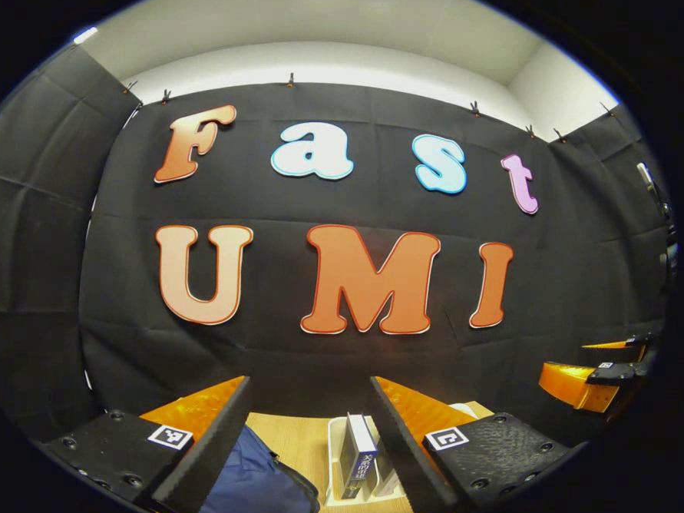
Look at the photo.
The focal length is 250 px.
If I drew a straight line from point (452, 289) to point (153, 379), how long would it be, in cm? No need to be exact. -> 109 cm
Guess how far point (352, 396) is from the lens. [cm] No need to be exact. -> 68 cm
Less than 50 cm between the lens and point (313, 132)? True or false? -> false
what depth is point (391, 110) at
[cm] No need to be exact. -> 73 cm
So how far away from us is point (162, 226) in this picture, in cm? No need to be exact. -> 62 cm
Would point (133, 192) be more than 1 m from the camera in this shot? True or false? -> false
